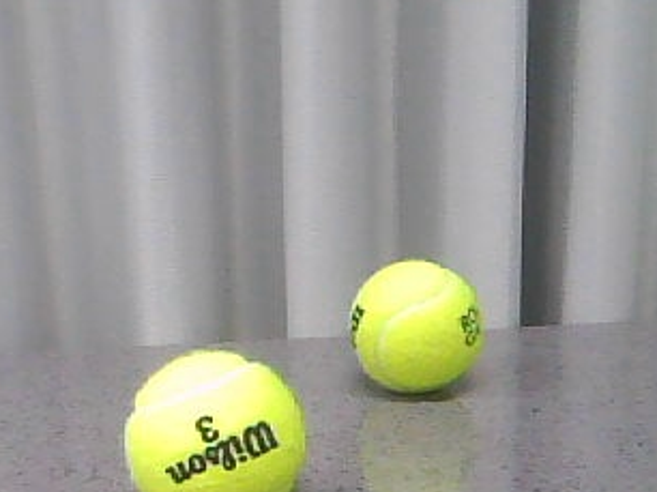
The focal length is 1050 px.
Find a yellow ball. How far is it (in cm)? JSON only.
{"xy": [213, 439], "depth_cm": 37.1}
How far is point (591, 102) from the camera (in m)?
0.639
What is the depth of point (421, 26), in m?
0.642
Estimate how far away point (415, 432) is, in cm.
49.6
